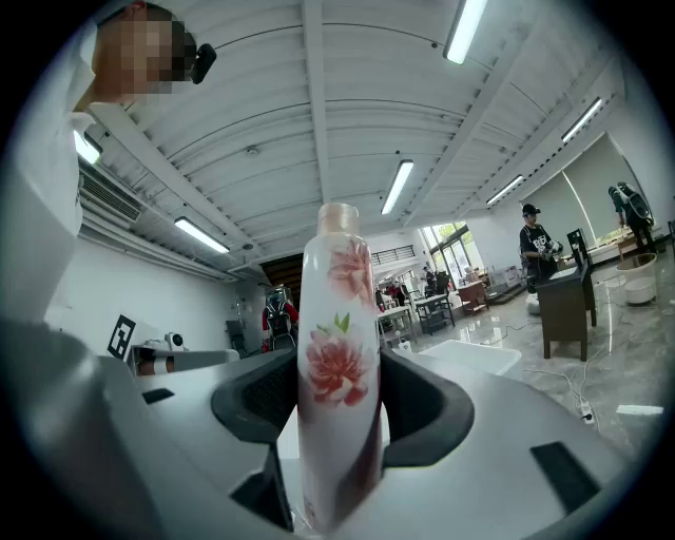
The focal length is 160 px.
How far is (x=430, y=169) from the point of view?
7.373 feet

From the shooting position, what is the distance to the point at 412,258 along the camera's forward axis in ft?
18.280

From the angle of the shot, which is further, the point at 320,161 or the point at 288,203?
the point at 288,203

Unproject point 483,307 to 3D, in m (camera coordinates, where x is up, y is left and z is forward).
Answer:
(-1.006, -3.983, 3.471)

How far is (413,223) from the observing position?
13.104 ft

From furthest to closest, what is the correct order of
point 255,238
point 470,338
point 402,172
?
point 255,238, point 470,338, point 402,172

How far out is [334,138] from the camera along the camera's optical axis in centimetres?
154.0

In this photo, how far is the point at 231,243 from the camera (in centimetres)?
294.4

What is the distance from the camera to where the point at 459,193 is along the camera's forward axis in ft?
10.152

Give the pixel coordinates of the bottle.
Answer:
(341, 315)

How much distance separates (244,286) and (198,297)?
1582mm

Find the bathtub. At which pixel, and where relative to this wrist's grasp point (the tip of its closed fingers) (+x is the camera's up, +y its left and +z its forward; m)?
(468, 359), offset (-0.624, -1.000, 0.827)

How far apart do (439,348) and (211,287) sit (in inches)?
191.62

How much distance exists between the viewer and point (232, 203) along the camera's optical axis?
2043mm

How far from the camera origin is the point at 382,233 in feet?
12.982

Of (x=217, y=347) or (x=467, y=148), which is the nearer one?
(x=467, y=148)

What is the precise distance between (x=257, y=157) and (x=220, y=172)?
0.508 m

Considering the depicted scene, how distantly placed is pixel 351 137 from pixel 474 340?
11.604 ft

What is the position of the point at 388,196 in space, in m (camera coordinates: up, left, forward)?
(1.189, -0.784, 2.351)
